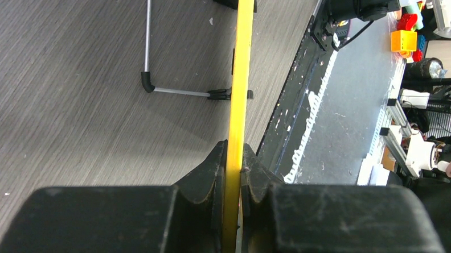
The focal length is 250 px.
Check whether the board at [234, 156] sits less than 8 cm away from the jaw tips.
yes
